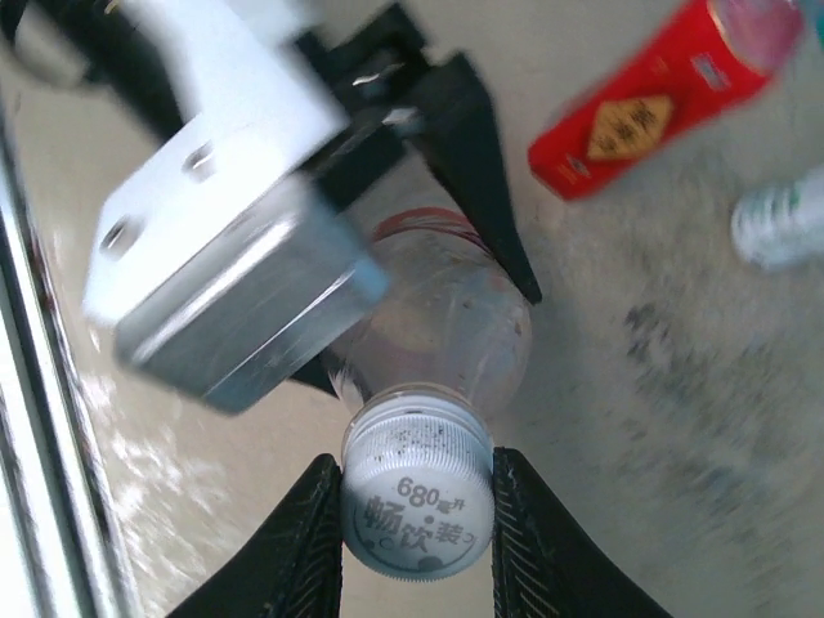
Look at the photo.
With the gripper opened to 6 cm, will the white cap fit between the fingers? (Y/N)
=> Y
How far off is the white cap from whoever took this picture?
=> 8.5 cm
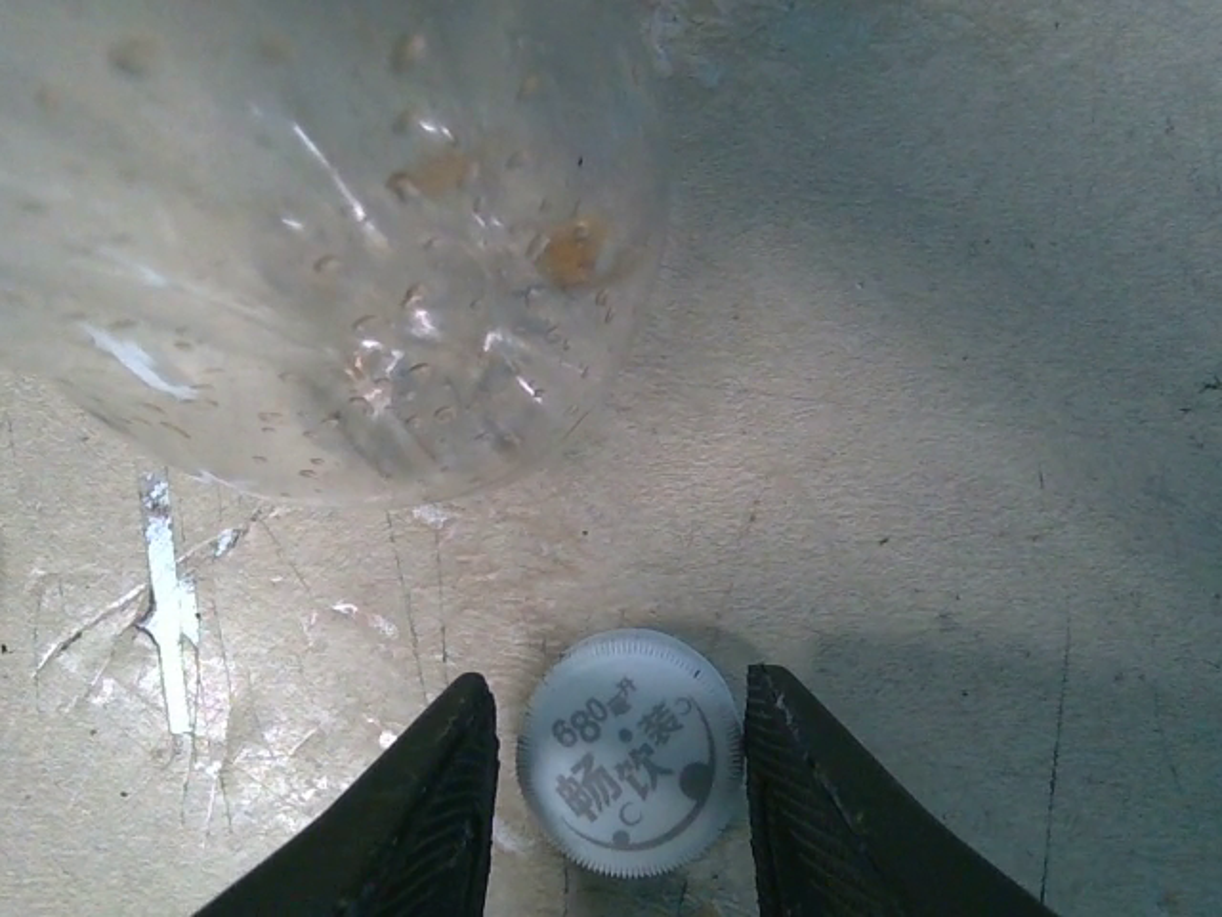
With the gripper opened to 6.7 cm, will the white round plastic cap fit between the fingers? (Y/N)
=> Y
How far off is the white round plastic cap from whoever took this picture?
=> 9.3 cm
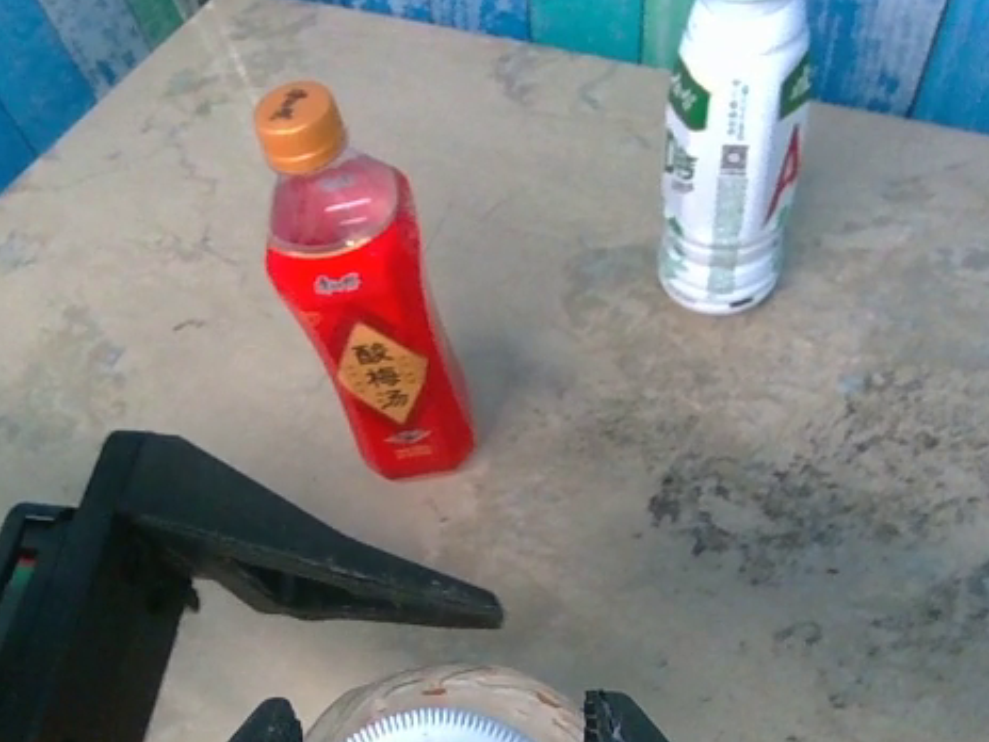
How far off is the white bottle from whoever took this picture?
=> 35.3 cm
